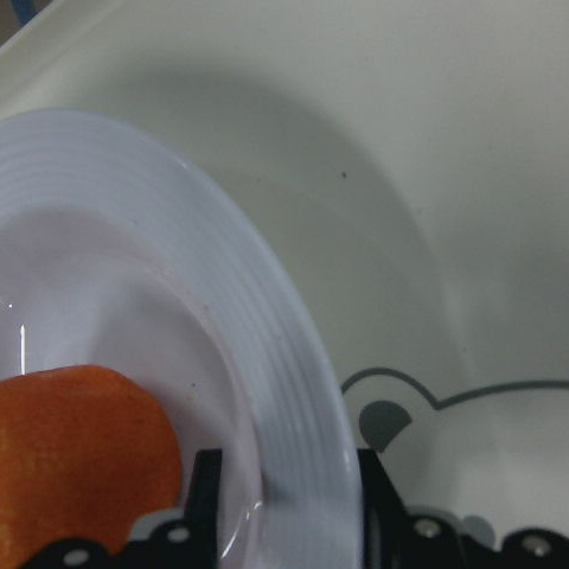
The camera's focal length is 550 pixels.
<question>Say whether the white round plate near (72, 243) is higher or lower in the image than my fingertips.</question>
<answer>higher</answer>
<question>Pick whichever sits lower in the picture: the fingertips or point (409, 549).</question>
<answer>point (409, 549)</answer>
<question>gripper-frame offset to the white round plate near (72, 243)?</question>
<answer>left by 7 centimetres, then up by 7 centimetres, then forward by 4 centimetres</answer>
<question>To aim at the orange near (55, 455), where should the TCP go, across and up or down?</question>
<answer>left by 6 centimetres, then up by 1 centimetre</answer>
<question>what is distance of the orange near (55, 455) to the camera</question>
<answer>15 centimetres</answer>
